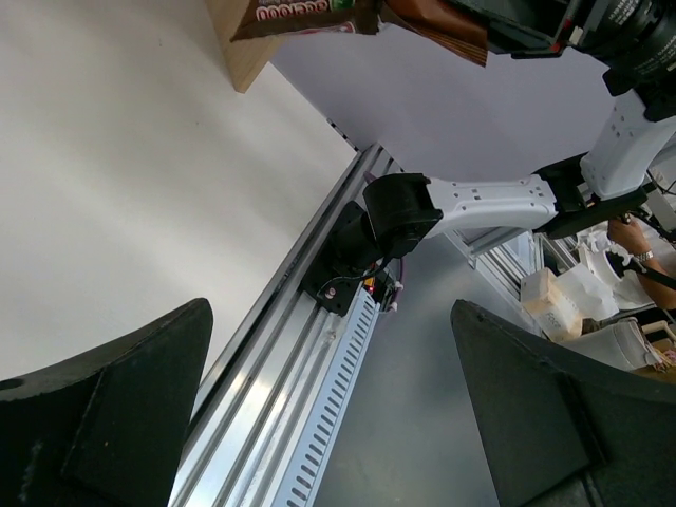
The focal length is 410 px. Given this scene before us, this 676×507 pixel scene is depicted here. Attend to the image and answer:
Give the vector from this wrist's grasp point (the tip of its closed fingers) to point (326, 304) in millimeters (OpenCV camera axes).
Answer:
(-13, 38, 347)

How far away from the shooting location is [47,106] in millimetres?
381

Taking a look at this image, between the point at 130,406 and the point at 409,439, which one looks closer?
the point at 130,406

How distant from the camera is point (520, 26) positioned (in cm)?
25.3

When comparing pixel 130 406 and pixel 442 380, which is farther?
pixel 442 380

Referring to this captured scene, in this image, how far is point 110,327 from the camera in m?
0.332

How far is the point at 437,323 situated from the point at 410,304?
64 mm

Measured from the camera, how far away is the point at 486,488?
54.5 centimetres

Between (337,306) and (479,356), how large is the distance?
1.278ft

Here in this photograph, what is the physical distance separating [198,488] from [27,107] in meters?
0.365

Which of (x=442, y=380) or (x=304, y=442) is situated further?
(x=442, y=380)

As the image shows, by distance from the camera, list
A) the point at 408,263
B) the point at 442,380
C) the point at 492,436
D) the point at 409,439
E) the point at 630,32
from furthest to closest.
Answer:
1. the point at 408,263
2. the point at 442,380
3. the point at 409,439
4. the point at 630,32
5. the point at 492,436

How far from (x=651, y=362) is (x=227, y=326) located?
735mm

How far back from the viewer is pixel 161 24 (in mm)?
536

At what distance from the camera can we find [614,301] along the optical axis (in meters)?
0.840

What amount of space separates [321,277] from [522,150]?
0.451 metres

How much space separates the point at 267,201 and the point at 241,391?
0.239 m

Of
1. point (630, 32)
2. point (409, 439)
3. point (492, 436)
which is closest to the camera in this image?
point (492, 436)

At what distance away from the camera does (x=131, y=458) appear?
0.091 m

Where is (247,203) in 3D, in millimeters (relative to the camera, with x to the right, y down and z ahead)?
(-111, -65, 496)

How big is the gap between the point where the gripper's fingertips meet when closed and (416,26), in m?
0.198

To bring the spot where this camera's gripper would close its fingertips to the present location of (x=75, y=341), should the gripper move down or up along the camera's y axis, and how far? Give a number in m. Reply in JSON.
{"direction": "down", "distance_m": 0.045}

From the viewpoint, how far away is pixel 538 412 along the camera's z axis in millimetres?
88

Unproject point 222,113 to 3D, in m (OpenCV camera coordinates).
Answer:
(-0.154, -0.188, 0.537)

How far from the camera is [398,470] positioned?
0.462 metres

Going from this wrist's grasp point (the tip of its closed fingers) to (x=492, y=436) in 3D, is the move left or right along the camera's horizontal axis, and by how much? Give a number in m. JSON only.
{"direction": "right", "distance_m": 0.045}

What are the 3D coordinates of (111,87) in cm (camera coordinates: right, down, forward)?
(-24.6, -18.4, 43.9)
